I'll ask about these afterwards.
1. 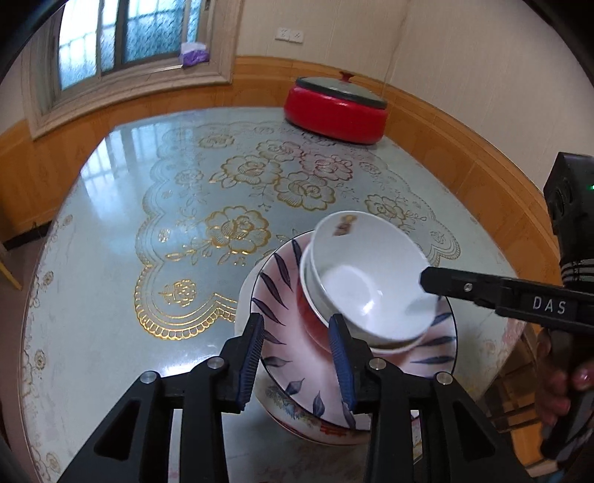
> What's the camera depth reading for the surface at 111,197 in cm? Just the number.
31.8
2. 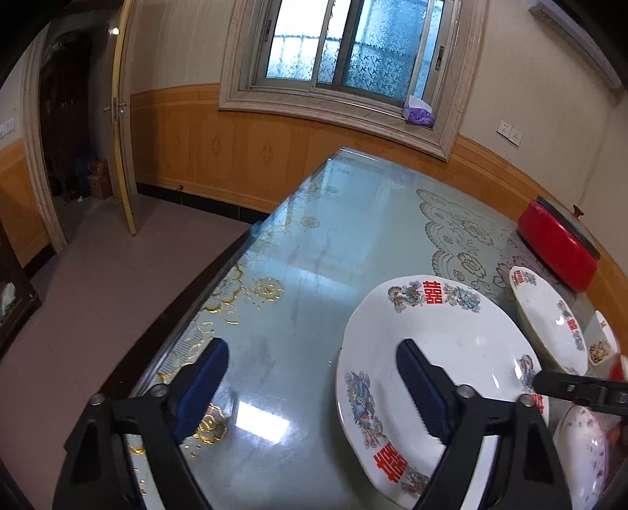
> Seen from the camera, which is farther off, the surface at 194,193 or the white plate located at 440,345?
surface at 194,193
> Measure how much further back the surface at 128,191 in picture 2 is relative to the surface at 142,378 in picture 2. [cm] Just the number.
163.9
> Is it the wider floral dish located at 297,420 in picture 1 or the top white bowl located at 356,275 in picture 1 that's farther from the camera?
top white bowl
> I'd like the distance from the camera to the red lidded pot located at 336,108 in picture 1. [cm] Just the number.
51.1
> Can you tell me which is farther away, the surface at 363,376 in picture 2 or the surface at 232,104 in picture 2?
surface at 232,104 in picture 2
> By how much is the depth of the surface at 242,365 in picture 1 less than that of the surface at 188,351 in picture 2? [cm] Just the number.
6.7
